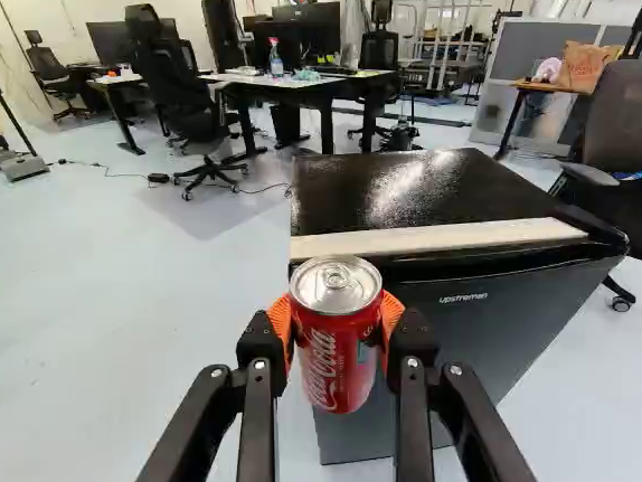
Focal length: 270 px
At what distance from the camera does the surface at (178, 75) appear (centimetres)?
around 175 centimetres
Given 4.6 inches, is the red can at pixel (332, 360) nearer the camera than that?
no
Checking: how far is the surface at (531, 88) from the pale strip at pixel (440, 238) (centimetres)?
around 297 centimetres
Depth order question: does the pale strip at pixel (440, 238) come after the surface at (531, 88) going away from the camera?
no
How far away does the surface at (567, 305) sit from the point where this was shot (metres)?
around 0.40 metres
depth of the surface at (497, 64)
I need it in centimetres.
around 275 centimetres
